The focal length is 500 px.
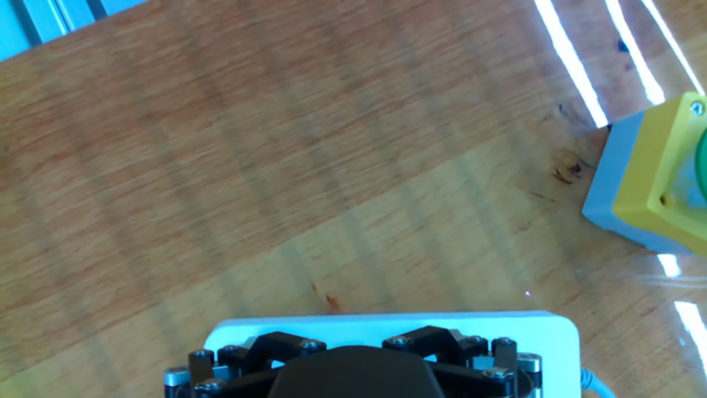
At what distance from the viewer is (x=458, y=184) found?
1.037 feet

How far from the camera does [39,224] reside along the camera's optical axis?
28.4cm

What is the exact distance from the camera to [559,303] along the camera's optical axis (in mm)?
318

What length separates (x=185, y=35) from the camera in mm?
302

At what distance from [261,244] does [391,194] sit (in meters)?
0.085

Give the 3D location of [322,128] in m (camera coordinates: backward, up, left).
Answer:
(-0.308, 0.048, 0.022)

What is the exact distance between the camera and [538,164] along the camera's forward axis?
32.3cm

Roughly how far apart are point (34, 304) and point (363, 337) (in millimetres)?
185

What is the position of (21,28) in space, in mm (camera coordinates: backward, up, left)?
(-290, 104, 196)

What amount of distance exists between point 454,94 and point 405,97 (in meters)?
0.032

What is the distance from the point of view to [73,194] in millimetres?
287

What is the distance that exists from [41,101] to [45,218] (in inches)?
2.67

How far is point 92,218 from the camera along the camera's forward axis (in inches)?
11.32

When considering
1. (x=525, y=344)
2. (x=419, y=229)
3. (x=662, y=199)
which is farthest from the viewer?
(x=419, y=229)

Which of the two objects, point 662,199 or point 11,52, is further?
point 11,52

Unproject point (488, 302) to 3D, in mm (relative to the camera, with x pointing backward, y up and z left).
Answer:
(-312, -60, -82)

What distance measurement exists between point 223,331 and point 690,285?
0.298 m

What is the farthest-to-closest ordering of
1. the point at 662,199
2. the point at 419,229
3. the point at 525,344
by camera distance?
1. the point at 419,229
2. the point at 525,344
3. the point at 662,199

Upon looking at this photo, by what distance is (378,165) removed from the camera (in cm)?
31.1

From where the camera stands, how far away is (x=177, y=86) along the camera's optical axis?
0.299m

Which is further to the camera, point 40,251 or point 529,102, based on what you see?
point 529,102

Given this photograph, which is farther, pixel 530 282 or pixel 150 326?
pixel 530 282
